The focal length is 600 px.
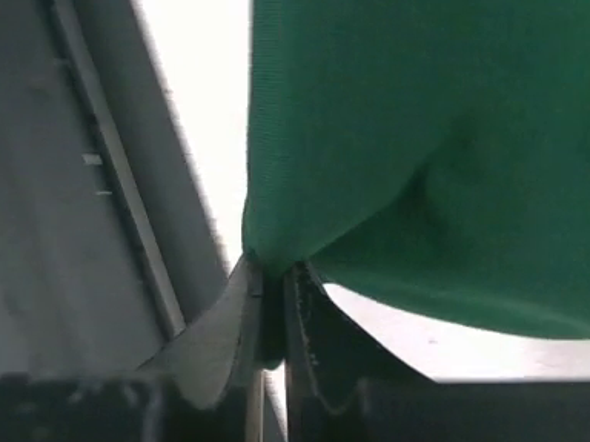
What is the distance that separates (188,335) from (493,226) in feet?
0.490

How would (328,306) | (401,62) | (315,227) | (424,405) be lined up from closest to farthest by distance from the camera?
(424,405), (328,306), (315,227), (401,62)

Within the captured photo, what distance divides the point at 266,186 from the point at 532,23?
123mm

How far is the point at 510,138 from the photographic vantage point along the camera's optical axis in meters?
0.211

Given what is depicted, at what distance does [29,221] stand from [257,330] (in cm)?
18.6

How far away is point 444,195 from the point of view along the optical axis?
0.696ft

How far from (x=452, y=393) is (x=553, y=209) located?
200 mm

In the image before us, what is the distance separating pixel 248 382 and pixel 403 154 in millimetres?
134

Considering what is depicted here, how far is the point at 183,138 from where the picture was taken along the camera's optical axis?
0.239 m

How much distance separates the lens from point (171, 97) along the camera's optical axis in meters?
0.235

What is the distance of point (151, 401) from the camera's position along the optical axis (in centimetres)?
3.8

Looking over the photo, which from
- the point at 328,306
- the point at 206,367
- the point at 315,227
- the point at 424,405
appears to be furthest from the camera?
the point at 315,227

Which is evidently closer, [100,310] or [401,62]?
[401,62]

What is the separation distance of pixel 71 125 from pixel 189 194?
0.056 m

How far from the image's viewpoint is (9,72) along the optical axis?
0.784 feet

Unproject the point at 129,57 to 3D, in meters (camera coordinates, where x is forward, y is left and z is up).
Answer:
(0.234, 0.066, 0.065)

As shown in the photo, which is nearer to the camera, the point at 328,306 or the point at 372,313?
the point at 328,306

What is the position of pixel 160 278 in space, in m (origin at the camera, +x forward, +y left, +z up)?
(0.256, 0.058, -0.024)

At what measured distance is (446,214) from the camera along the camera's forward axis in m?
0.213

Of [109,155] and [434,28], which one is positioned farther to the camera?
[109,155]

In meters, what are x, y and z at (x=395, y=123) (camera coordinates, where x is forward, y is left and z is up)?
(0.196, -0.032, 0.032)

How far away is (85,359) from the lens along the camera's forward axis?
0.872 ft

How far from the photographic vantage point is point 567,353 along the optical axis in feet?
0.785
